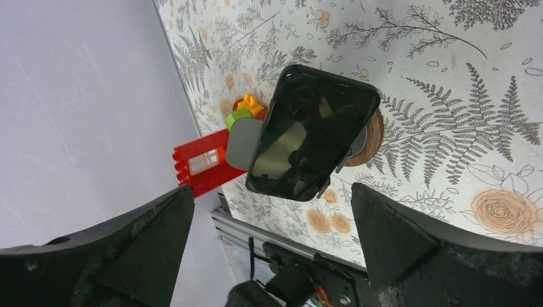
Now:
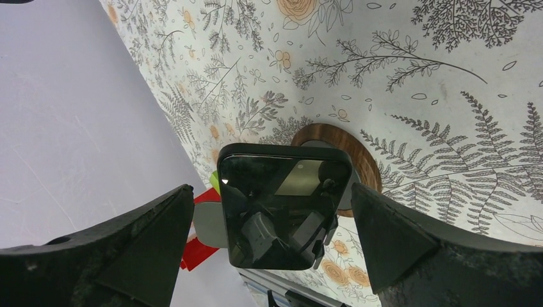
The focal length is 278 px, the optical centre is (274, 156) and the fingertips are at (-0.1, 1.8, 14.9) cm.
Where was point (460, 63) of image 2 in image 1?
[471, 40]
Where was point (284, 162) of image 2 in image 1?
[332, 88]
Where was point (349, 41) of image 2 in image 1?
[387, 10]
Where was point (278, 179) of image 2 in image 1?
[320, 102]
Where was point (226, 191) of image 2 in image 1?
[276, 107]
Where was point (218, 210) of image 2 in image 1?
[256, 128]
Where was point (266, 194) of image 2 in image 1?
[307, 116]
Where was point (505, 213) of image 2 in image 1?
[475, 163]
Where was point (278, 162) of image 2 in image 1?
[327, 86]
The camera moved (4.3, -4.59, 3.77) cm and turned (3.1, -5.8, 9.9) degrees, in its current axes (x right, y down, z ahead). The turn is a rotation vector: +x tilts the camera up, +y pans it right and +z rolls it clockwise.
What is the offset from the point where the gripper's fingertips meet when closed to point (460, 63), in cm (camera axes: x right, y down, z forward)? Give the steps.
In image 1: (471, 40)
Lens distortion: small
Without the rotation = (471, 40) rotated by (-3.1, 5.8, -9.9) degrees = (487, 13)
Disparity in y = 13 − 63 = -50 px
Pixels from centre = 13 − 156 = -143 px
Depth = (focal length × move down − pixels from centre × move ahead) ÷ disparity = (278 × (-4.59) − (-143) × 3.77) ÷ (-50) = (-1276.02 − (-539.11)) ÷ (-50) = -736.91 ÷ (-50) = 14.7 cm
Right of the camera ≈ 10.0 cm
Down from the camera ≈ -5.0 cm
From the fingertips = (right, down, depth) − fingertips = (10.0, -5.0, 14.7) − (-0.1, 1.8, 14.9) = (10.1, -6.8, -0.2) cm
Between the fingers? no
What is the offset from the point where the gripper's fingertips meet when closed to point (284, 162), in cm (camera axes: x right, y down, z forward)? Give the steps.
In image 1: (332, 88)
Lens distortion: small
Without the rotation = (332, 88) rotated by (-3.1, 5.8, -9.9) degrees = (349, 91)
Disparity in y = 91 − 162 = -71 px
Pixels from centre = 91 − 156 = -65 px
Depth = (focal length × move down − pixels from centre × move ahead) ÷ disparity = (278 × (-4.59) − (-65) × 3.77) ÷ (-71) = (-1276.02 − (-245.05)) ÷ (-71) = -1030.97 ÷ (-71) = 14.5 cm
Right of the camera = (x − centre x) × depth ÷ focal length = (284 − 274) × 14.5 ÷ 278 = 0.5 cm
Down from the camera = (y − centre y) × depth ÷ focal length = (162 − 156) × 14.5 ÷ 278 = 0.3 cm
From the fingertips = (right, down, depth) − fingertips = (0.5, 0.3, 14.5) − (-0.1, 1.8, 14.9) = (0.6, -1.5, -0.4) cm
Between the fingers? maybe
